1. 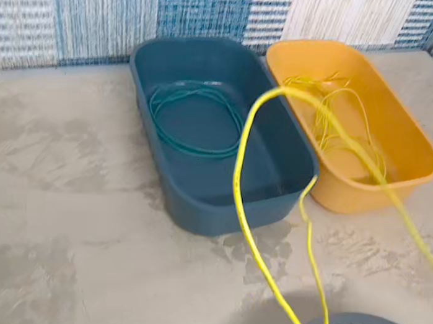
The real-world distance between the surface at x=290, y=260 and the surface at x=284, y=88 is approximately 23.7 centimetres.
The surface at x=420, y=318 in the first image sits 41.8 centimetres from the camera.
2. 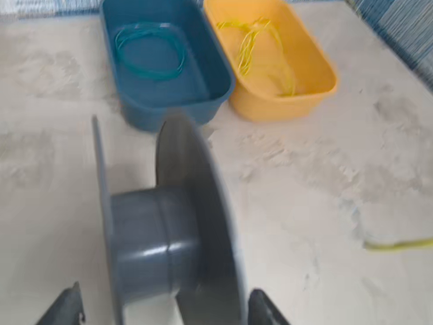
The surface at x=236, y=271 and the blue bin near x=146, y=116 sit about 25.1 centimetres from each other.
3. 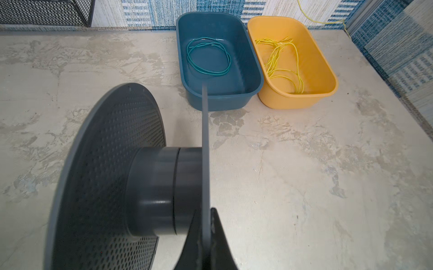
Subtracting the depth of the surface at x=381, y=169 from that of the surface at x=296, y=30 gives 7.2 centimetres.
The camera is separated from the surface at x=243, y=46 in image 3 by 37.2 centimetres.
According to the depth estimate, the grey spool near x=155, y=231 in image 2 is 20.1 centimetres from the camera.
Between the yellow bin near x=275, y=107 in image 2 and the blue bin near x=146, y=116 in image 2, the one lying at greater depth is the yellow bin.
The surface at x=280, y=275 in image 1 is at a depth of 41.9 centimetres.
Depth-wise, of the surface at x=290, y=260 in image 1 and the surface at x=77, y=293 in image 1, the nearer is the surface at x=77, y=293 in image 1.
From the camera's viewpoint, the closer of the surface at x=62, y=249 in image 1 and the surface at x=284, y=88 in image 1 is the surface at x=62, y=249 in image 1.
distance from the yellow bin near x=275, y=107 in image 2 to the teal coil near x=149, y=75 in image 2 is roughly 19.8 centimetres
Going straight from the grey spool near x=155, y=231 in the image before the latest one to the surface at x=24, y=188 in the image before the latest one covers 22.6 centimetres.
